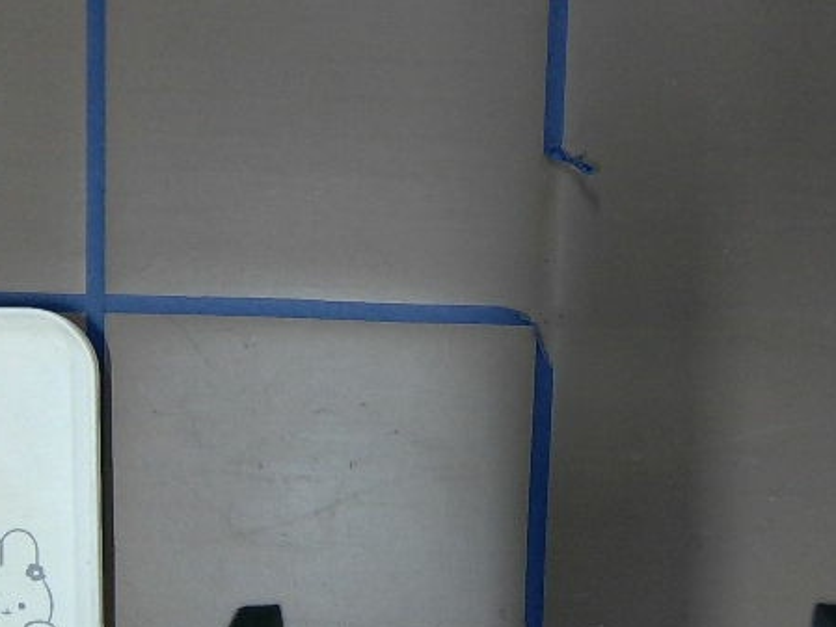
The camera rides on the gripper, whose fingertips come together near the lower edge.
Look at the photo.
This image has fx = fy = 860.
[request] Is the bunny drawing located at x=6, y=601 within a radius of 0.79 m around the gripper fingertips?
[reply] yes
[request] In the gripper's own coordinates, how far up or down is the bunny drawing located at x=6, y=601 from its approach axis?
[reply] down: 0.137 m
